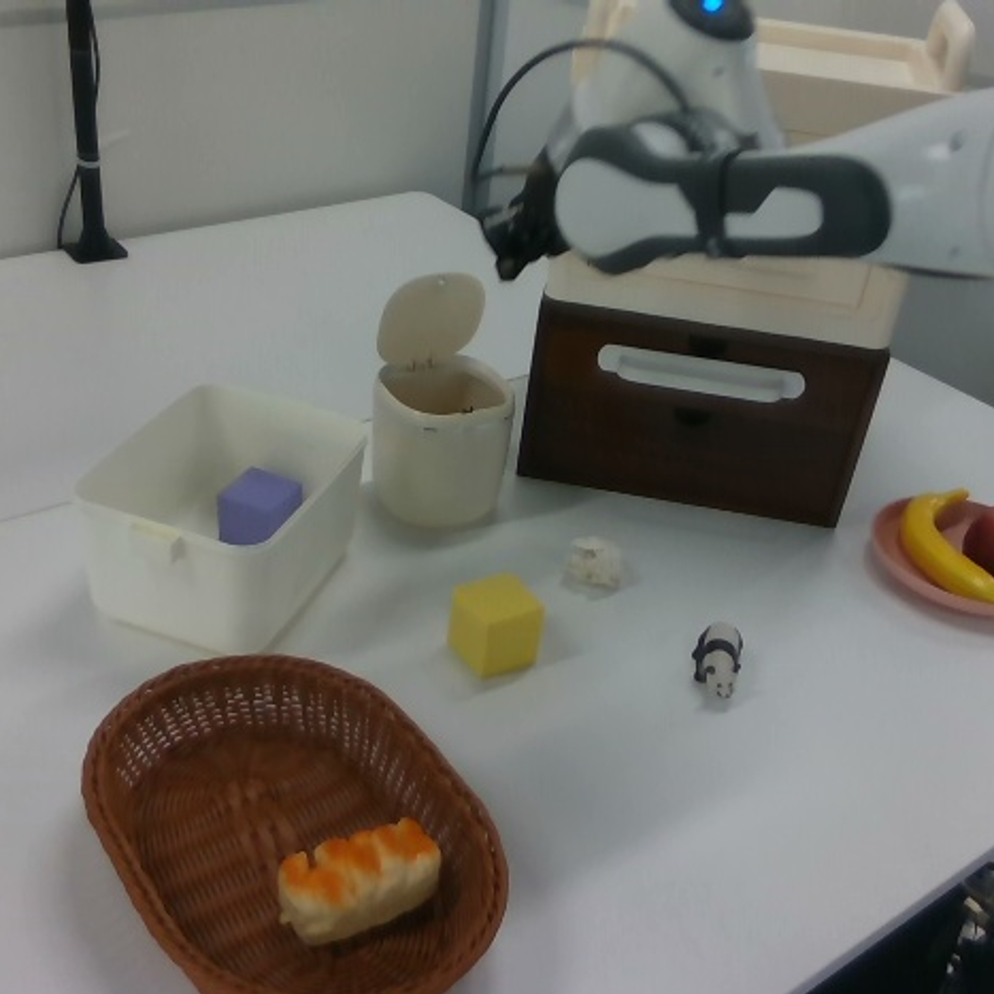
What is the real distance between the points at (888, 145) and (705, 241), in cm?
12.7
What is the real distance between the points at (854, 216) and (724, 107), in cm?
19.3
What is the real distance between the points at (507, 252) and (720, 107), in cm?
28.2
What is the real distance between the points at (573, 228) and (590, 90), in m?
0.15
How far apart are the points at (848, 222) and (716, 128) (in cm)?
18.3
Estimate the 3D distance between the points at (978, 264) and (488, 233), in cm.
46.2
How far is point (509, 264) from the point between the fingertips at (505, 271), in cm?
2.7
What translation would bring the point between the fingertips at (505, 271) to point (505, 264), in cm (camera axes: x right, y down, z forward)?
-0.1, 0.0, -2.9
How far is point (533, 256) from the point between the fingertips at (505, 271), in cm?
4.8
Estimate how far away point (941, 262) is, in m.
0.75
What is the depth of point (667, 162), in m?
0.83
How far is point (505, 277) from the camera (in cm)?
119.5
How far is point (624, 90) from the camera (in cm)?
93.3
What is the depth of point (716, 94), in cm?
89.9
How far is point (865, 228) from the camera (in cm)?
74.7
